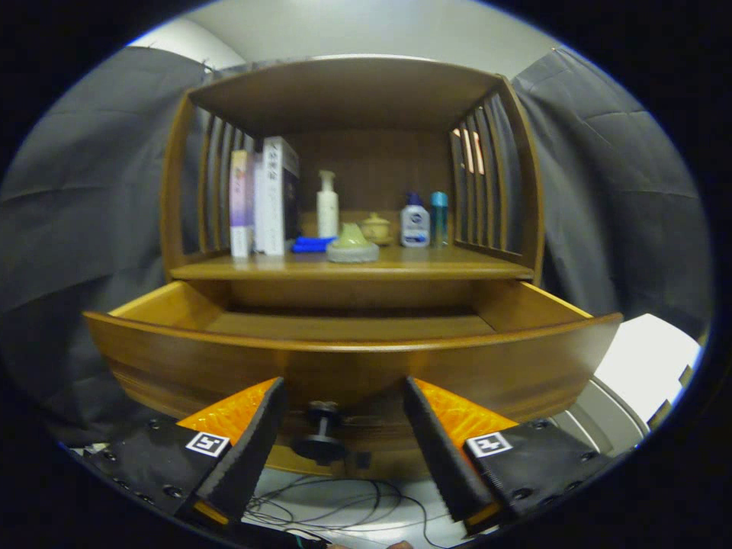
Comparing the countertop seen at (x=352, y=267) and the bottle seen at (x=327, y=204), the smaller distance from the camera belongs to the countertop.
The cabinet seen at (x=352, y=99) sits 40.9 centimetres from the camera.
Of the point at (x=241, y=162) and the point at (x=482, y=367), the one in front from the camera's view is the point at (x=482, y=367).
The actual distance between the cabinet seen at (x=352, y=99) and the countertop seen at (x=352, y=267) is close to 43.2 centimetres.
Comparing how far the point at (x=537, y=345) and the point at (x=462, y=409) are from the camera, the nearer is the point at (x=462, y=409).
